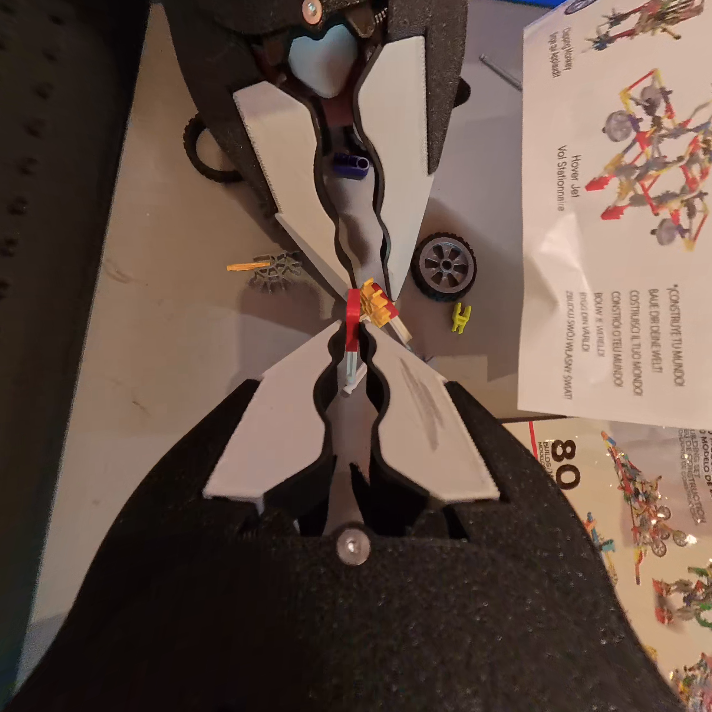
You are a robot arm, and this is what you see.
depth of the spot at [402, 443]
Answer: 7.5 cm
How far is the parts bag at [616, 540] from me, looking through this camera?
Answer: 19.8 cm
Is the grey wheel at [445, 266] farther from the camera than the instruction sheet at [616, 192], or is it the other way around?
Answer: the grey wheel
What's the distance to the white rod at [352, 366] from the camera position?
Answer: 17.4 cm
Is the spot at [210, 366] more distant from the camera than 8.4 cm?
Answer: yes
